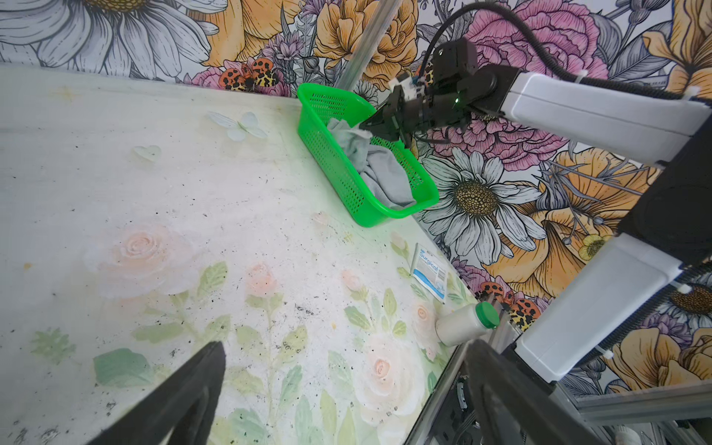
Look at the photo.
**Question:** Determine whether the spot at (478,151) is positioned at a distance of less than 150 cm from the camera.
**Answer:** Yes

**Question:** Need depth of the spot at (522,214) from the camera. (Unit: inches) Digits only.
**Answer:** 23.3

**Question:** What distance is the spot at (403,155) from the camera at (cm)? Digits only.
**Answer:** 66.9

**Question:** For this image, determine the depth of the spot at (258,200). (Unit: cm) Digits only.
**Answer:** 44.4

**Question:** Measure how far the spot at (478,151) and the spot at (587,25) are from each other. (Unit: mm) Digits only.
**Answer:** 270

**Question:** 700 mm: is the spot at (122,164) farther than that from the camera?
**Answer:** No

